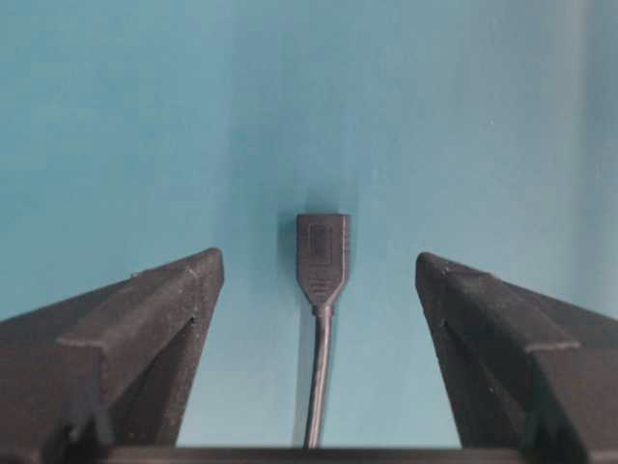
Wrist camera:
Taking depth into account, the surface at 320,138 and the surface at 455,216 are 0.055 m apart.
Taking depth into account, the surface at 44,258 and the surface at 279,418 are 0.104 m apart.
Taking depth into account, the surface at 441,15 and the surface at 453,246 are 0.081 m apart.
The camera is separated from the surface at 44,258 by 0.223 m.
